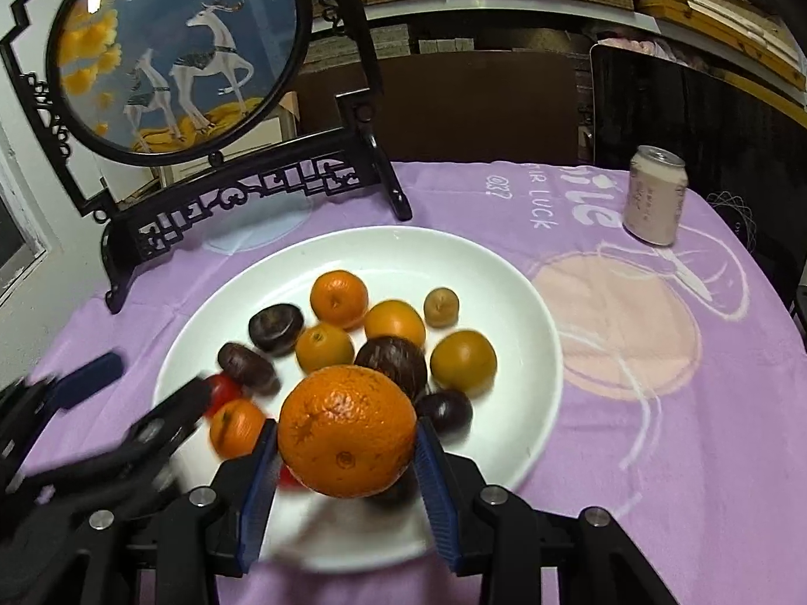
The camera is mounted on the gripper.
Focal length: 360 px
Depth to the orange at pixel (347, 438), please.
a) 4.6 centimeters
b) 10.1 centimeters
b
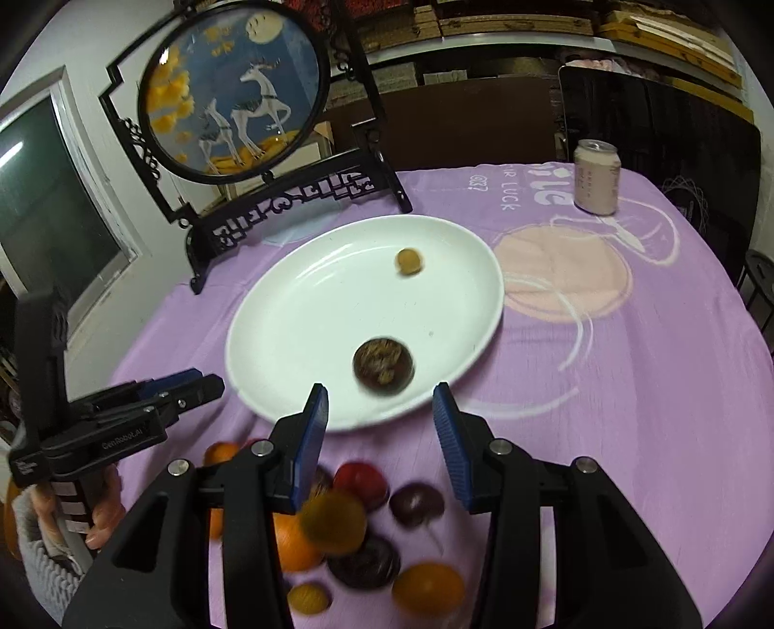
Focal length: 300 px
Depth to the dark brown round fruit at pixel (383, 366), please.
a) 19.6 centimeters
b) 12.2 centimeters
a
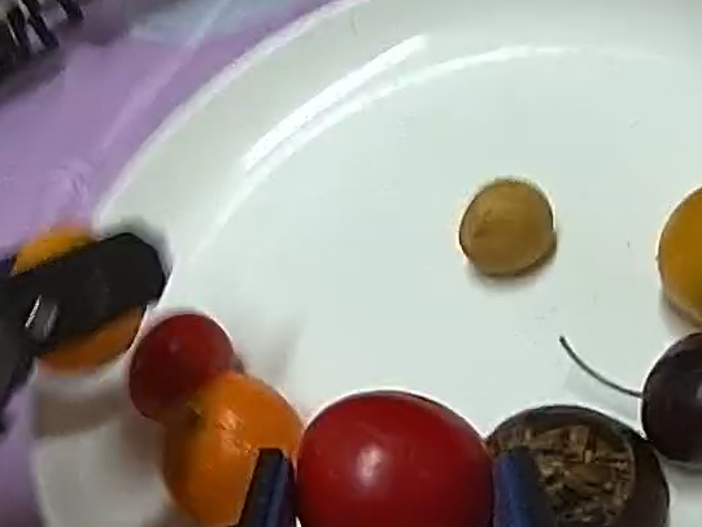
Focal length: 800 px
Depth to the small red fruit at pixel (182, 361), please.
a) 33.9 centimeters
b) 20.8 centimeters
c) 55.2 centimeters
b
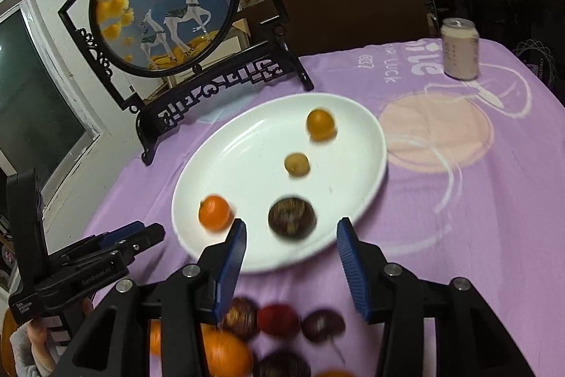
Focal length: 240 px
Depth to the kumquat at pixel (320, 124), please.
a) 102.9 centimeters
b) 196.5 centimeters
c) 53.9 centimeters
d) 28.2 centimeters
d
